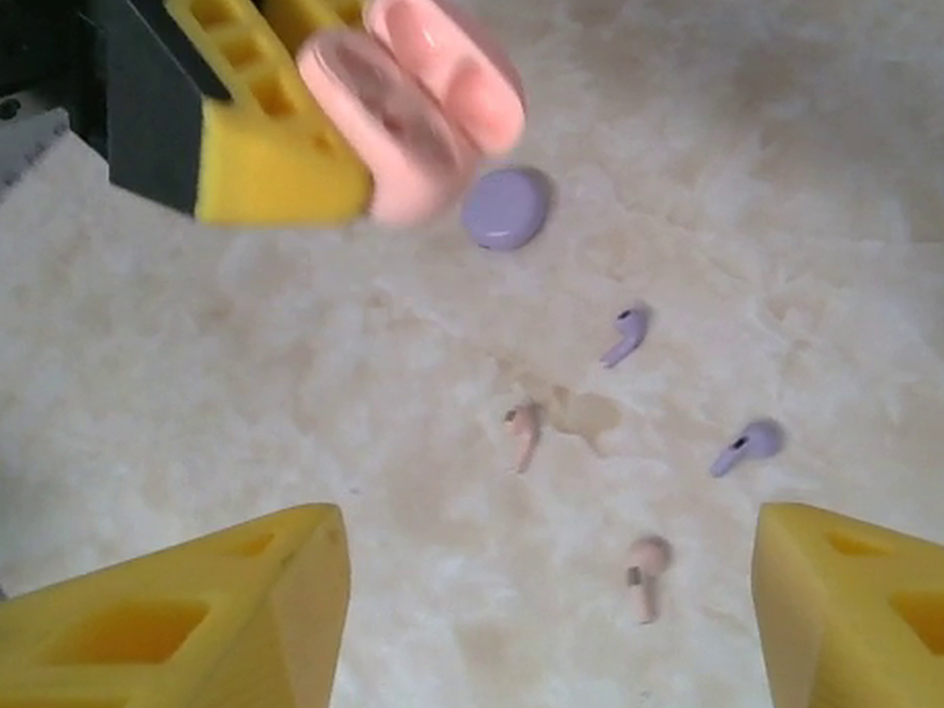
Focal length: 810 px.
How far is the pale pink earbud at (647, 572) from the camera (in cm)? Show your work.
Physical size ~ 3.6 cm
Opposite edges: (643, 623), (651, 537)
Size in the image = sqrt((651 - 643)**2 + (623 - 537)**2) = 86 px
Depth = focal length * physical size / size in the image = 810 * 3.6 / 86 = 33.9 cm
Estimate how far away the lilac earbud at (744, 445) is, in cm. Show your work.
Physical size ~ 3.2 cm
Opposite edges: (719, 456), (782, 430)
Size in the image = sqrt((782 - 719)**2 + (456 - 430)**2) = 68 px
Depth = focal length * physical size / size in the image = 810 * 3.2 / 68 = 38.1 cm
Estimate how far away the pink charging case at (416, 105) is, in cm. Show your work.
Physical size ~ 4.3 cm
Opposite edges: (365, 33), (469, 181)
Size in the image = sqrt((469 - 365)**2 + (181 - 33)**2) = 181 px
Depth = focal length * physical size / size in the image = 810 * 4.3 / 181 = 19.2 cm
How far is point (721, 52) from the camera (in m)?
0.488
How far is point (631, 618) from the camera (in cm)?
35.2
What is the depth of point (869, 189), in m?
0.415
